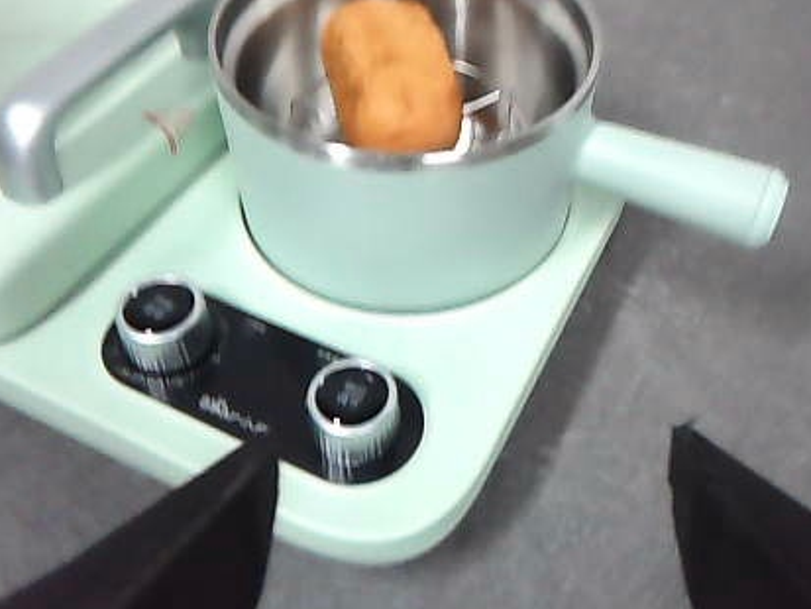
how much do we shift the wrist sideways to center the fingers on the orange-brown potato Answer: Left 1.4 inches
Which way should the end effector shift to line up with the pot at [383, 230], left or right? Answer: Left
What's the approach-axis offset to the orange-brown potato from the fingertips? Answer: ~10.2 inches
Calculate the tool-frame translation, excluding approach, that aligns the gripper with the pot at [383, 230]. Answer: Left 1.4 inches and down 1.8 inches
